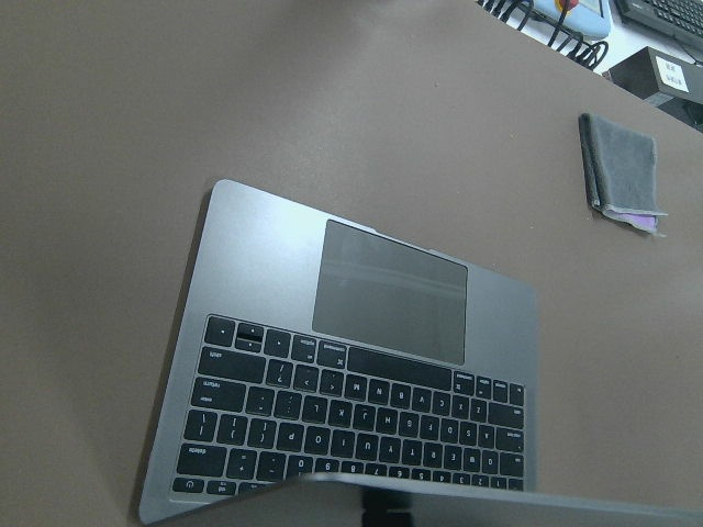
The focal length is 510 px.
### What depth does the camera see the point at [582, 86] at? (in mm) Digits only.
615

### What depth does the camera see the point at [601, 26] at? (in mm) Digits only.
820

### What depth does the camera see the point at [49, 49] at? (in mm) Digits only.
313

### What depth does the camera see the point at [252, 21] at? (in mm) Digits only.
394

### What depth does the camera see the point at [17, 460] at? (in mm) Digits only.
258

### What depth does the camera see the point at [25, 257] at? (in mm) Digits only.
281

